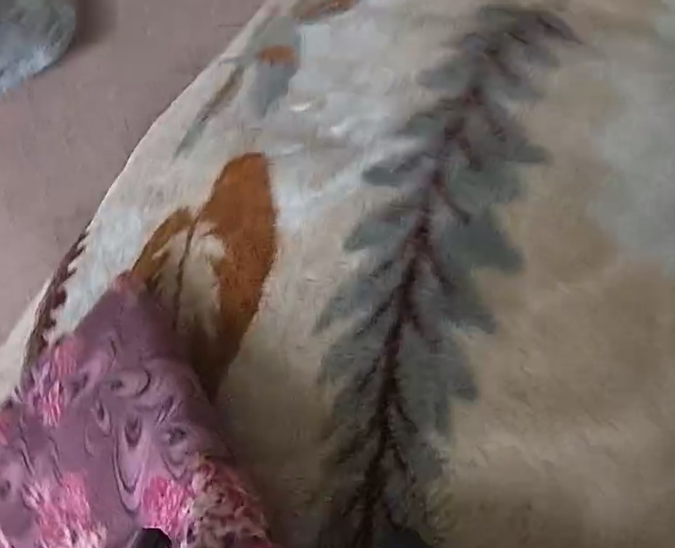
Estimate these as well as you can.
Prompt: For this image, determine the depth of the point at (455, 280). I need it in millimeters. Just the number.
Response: 122

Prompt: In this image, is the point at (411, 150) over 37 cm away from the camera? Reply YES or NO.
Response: NO

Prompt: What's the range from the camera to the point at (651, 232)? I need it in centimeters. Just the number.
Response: 9

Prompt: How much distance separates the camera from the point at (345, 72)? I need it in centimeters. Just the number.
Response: 21

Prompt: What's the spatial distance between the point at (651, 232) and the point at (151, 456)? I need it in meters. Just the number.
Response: 0.14

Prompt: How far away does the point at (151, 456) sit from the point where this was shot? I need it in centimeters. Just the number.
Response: 14

